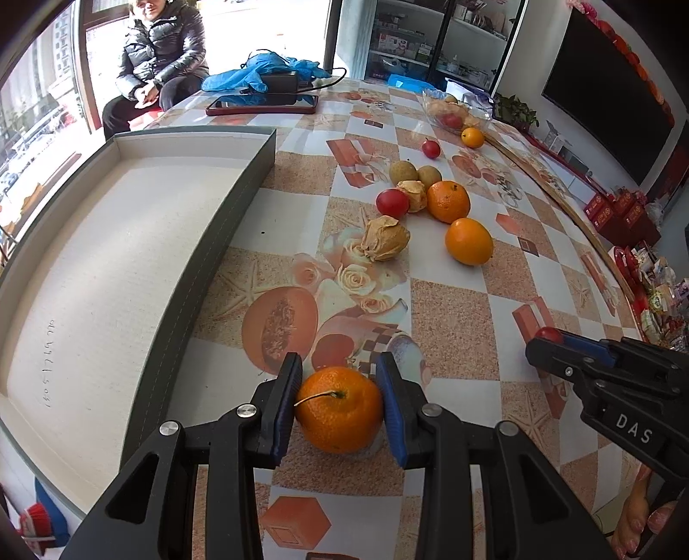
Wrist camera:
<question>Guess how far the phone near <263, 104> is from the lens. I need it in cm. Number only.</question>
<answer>28.9</answer>
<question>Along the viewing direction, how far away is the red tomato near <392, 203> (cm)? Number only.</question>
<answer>18.4</answer>
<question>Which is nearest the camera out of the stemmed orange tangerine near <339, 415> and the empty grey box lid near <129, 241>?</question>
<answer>stemmed orange tangerine</answer>
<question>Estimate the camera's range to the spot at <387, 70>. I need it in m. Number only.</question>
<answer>1.284</answer>
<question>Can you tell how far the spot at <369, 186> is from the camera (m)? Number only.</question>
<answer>0.216</answer>
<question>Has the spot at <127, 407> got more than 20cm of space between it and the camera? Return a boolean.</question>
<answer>False</answer>
